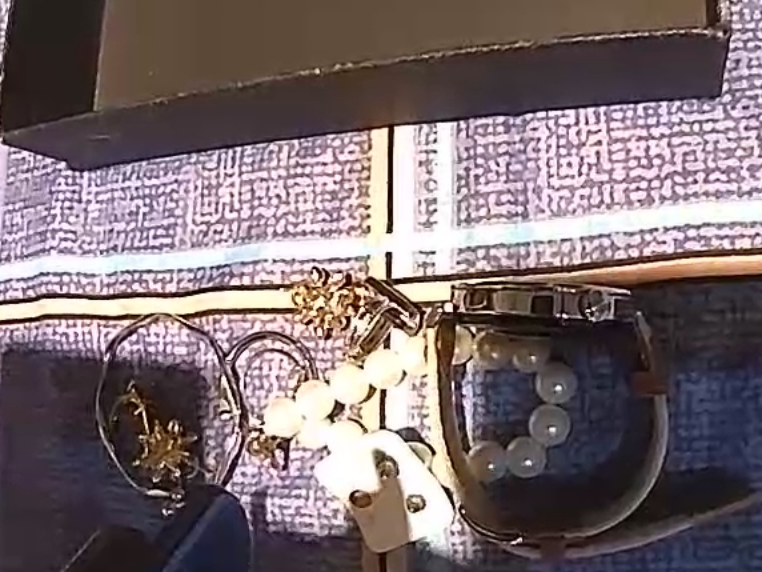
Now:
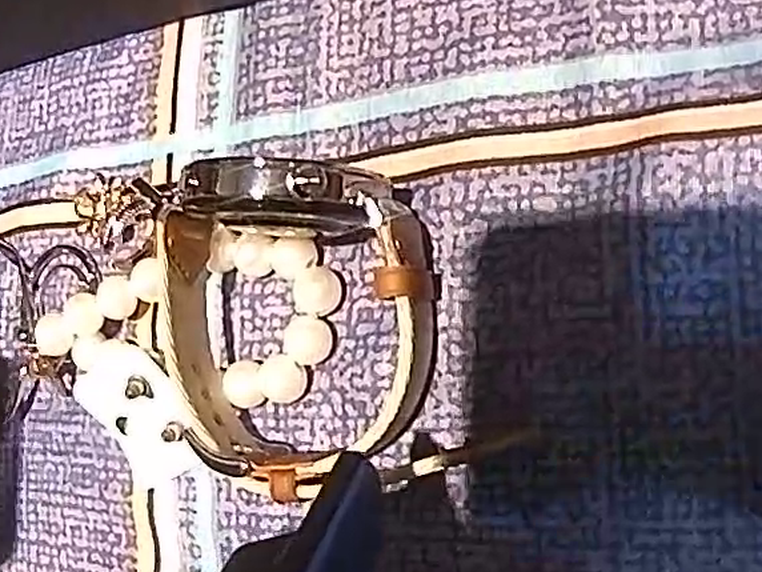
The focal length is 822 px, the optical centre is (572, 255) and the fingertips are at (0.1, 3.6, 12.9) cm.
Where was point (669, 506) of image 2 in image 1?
out of view
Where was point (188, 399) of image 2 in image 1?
[445, 477]
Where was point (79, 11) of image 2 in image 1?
[288, 114]
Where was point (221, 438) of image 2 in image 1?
[480, 509]
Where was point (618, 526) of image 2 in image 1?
out of view
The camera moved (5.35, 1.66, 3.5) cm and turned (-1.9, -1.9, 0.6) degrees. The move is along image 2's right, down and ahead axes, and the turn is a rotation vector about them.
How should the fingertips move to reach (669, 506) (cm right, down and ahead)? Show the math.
Match in image 1: out of view, so can't triangulate
Estimated depth ≈ 13.6 cm
Right of the camera ≈ 1.7 cm
Down from the camera ≈ 4.3 cm
Offset = (right, down, depth) - fingertips = (1.7, 4.3, 13.6) - (0.1, 3.6, 12.9) = (1.6, 0.7, 0.7) cm
Between the fingers? yes
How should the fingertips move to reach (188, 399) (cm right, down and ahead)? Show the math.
Match in image 1: (445, 477)
Lens distortion: too large to triangulate
Estimated depth ≈ 14.3 cm
Right of the camera ≈ -7.3 cm
Down from the camera ≈ 2.8 cm
Offset = (right, down, depth) - fingertips = (-7.3, 2.8, 14.3) - (0.1, 3.6, 12.9) = (-7.4, -0.8, 1.4) cm
Between the fingers? no
